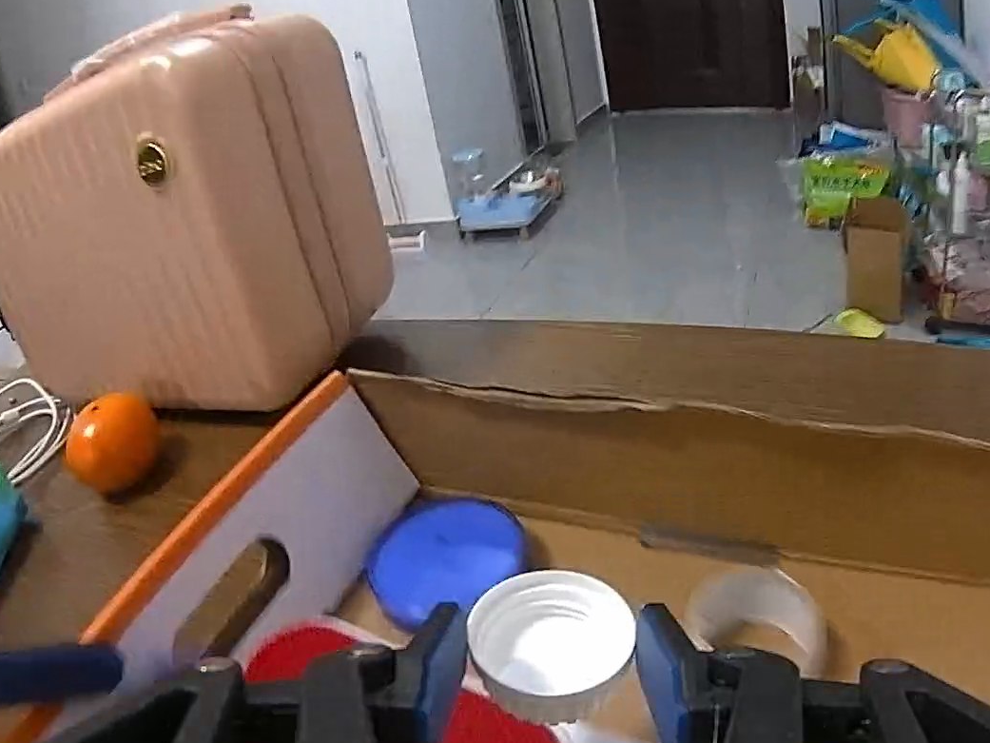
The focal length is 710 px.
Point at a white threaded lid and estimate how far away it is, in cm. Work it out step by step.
Position in the image: (553, 648)
Opposite edges: (493, 698), (606, 584)
Apparent size = sqrt((606 - 493)^2 + (698 - 584)^2) = 161 px
True size ≈ 3.1 cm
Depth = focal length * true size / apparent size = 710 * 3.1 / 161 = 13.7 cm
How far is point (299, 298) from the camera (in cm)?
37.2
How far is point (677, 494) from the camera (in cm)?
26.9
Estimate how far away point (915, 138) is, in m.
1.88
